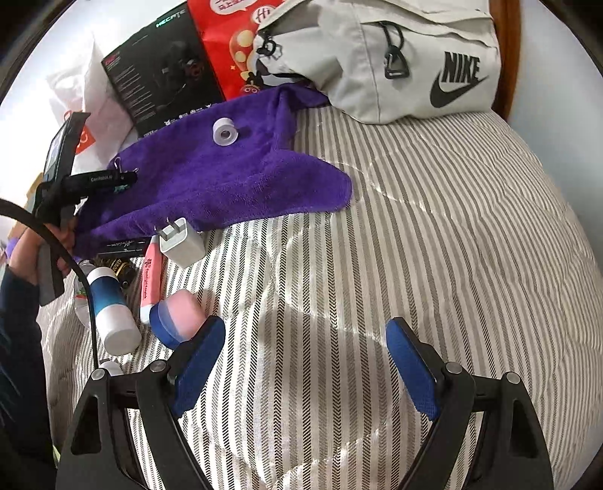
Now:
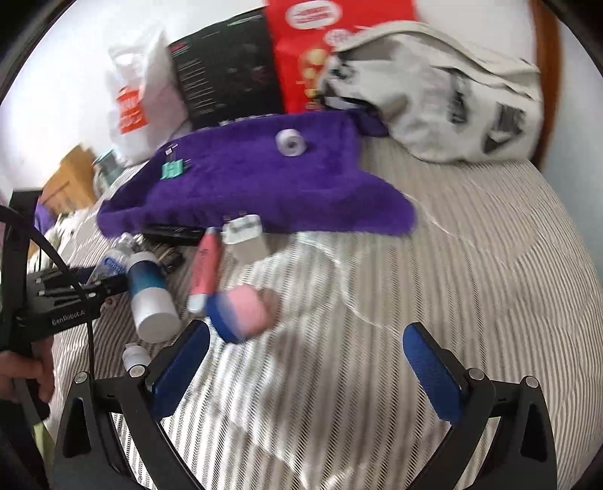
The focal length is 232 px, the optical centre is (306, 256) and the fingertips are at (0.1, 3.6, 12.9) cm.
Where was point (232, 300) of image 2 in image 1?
[170, 307]
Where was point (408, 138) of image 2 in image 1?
[344, 104]
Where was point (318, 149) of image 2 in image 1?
[253, 133]
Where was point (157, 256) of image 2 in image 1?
[114, 271]
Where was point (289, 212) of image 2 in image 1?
[216, 207]
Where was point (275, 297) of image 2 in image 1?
[212, 297]
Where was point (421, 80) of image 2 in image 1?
[351, 41]
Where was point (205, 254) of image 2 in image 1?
[149, 264]
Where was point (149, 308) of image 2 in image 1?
[112, 324]
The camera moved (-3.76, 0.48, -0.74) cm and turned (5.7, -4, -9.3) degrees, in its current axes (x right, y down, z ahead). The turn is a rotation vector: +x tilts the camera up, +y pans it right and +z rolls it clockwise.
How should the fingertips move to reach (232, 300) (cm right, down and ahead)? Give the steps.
Match in image 1: (170, 307)
Lens distortion: too large to triangulate
Estimated depth ~ 14.0 cm
Right of the camera ~ -4.7 cm
Down from the camera ~ 2.8 cm
From the fingertips = (right, down, depth) - fingertips = (-4.7, 2.8, 14.0) - (0.1, 3.6, 12.9) = (-4.8, -0.8, 1.1) cm
Between the fingers? maybe
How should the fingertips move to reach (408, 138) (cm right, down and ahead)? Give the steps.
Match in image 1: (344, 104)
Lens distortion: too large to triangulate
Estimated depth ~ 23.8 cm
Right of the camera ~ 12.5 cm
Down from the camera ~ -14.4 cm
From the fingertips = (right, down, depth) - fingertips = (12.5, -14.4, 23.8) - (0.1, 3.6, 12.9) = (12.4, -18.0, 10.9) cm
Between the fingers? no
